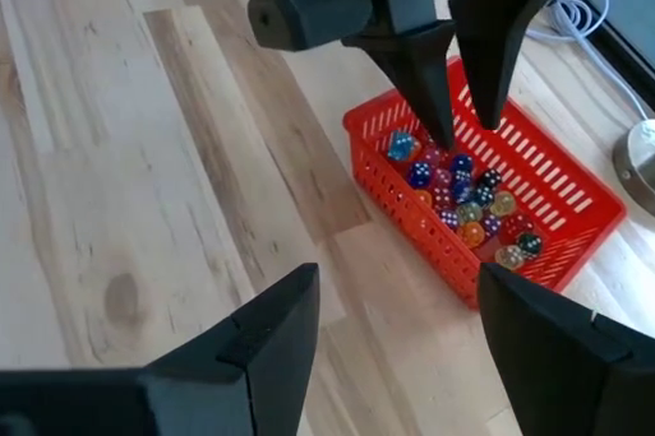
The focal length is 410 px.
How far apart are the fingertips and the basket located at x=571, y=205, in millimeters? Around 212 mm
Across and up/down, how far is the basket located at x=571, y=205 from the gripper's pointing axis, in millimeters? Right 127 mm; down 42 mm
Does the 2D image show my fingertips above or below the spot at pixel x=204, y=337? Above
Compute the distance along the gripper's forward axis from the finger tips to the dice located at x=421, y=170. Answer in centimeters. Around 18.1 cm
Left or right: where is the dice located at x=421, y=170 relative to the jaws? Right
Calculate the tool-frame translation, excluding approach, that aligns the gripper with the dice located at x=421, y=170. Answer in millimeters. Right 28 mm; down 22 mm
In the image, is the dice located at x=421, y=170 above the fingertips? Yes
